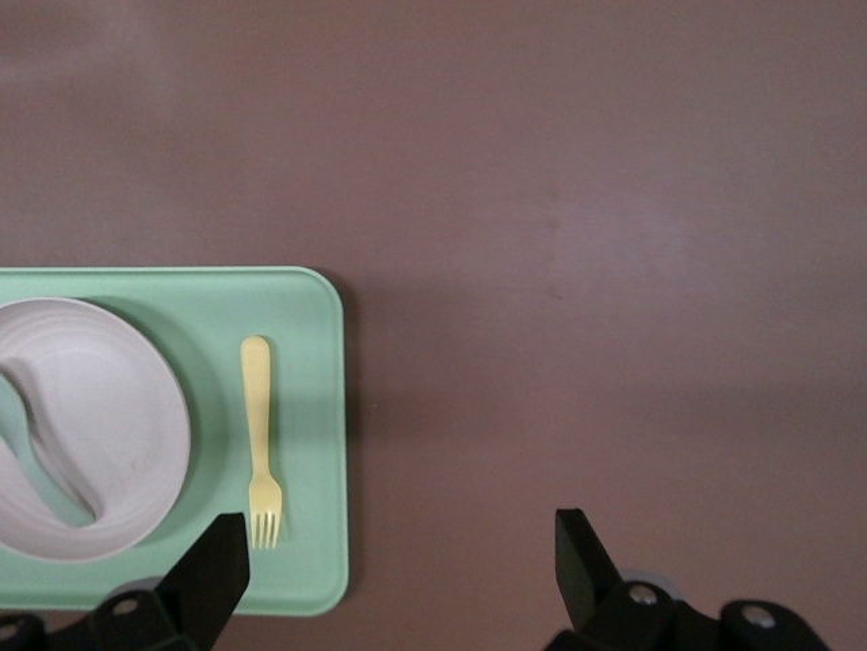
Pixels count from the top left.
1. Pick whichever of the spoon and the tray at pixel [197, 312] is closer to the fingertips.
the tray
2. Gripper needs to go left or right to reach the plate at pixel [103, 396]?
left
3. I need to center on the fork at pixel [266, 495]. Shift left or right?
left
